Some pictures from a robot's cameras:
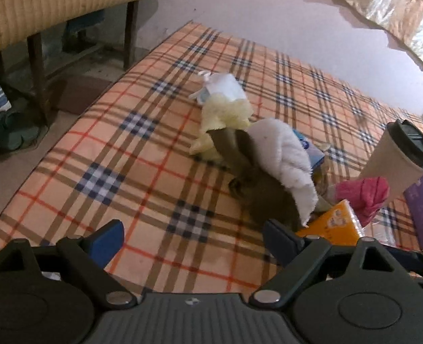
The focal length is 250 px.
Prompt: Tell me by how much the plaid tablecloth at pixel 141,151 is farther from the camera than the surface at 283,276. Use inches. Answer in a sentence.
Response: Relative to the camera, the plaid tablecloth at pixel 141,151 is deeper than the surface at 283,276 by 8.1 in.

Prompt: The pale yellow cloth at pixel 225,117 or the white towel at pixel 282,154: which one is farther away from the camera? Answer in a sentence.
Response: Seen from the camera, of the pale yellow cloth at pixel 225,117 and the white towel at pixel 282,154 the further one is the pale yellow cloth.

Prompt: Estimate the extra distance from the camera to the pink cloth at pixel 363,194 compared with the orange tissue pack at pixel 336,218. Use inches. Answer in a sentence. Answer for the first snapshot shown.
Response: With the orange tissue pack at pixel 336,218 set to zero depth, the pink cloth at pixel 363,194 sits at 1.4 in.

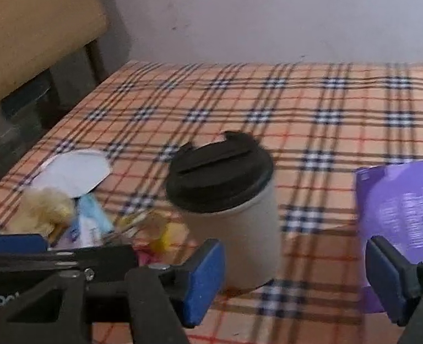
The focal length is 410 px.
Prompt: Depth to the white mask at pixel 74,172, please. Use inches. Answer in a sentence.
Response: From the viewpoint of this photo, the white mask at pixel 74,172 is 19.8 in away.

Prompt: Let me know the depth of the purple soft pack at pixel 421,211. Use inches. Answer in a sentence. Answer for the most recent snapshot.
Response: The camera is separated from the purple soft pack at pixel 421,211 by 10.7 in.

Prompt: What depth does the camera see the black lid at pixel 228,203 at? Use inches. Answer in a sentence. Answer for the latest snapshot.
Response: The photo places the black lid at pixel 228,203 at a depth of 11.0 in.

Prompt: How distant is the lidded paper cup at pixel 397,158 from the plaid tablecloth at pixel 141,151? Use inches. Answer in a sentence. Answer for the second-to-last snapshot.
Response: The vector from the plaid tablecloth at pixel 141,151 to the lidded paper cup at pixel 397,158 has a length of 12.2 in.

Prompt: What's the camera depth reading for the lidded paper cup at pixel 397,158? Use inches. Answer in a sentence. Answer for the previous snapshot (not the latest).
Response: The lidded paper cup at pixel 397,158 sits 9.8 in from the camera.

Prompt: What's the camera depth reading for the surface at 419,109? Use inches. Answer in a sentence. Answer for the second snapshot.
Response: The camera's distance to the surface at 419,109 comes out to 19.9 in.

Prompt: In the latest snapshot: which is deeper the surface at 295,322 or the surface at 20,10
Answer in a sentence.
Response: Of the pair the surface at 295,322 and the surface at 20,10, the one farther out is the surface at 20,10.

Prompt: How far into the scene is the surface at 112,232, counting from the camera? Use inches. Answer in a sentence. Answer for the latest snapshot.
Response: The depth of the surface at 112,232 is 16.3 in.

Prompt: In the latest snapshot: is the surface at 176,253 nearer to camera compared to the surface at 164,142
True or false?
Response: True.

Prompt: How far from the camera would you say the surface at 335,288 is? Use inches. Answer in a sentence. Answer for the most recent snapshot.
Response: The camera's distance to the surface at 335,288 comes out to 12.9 in.

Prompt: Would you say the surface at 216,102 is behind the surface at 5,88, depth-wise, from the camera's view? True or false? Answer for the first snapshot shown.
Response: False.

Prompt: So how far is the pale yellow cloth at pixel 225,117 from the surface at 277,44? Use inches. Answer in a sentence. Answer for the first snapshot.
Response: As the crow flies, the pale yellow cloth at pixel 225,117 to the surface at 277,44 is 35.5 in.

